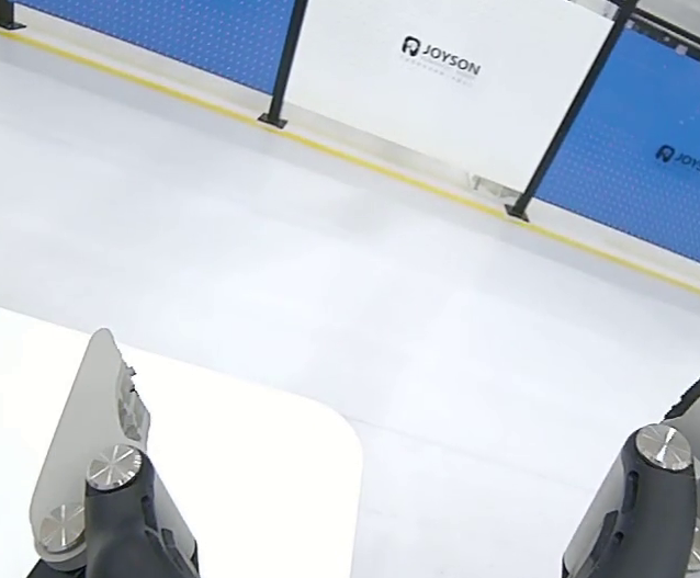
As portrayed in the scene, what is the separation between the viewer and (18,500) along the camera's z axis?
301 millimetres

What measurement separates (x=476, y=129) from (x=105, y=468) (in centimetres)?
251.9

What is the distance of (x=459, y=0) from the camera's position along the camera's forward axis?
2.130 meters

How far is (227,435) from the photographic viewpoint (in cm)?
36.7

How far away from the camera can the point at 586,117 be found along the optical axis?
2297mm

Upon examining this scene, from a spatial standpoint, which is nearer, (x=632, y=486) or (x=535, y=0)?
(x=632, y=486)

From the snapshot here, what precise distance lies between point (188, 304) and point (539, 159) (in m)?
1.783

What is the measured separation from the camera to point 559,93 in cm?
228.4

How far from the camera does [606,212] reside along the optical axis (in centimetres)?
253.5

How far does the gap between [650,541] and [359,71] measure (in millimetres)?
2470

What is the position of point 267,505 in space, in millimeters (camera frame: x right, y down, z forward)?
(-56, 136, 334)

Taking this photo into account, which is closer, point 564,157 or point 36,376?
point 36,376

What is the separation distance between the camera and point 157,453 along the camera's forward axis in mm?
344

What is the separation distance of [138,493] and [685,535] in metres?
0.082

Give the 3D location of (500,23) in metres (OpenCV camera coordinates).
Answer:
(0.604, -1.127, 2.160)

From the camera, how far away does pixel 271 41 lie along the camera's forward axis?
7.427 feet

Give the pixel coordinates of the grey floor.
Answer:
[509, 341]
